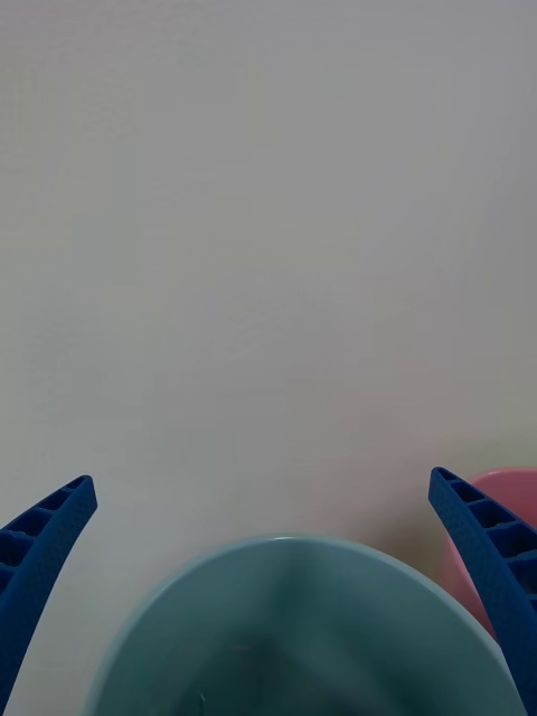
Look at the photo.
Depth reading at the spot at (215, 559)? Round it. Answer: about 21 cm
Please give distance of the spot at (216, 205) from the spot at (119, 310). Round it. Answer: about 9 cm
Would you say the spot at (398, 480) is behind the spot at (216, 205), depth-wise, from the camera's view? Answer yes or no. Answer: yes
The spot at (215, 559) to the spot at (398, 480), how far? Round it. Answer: about 18 cm
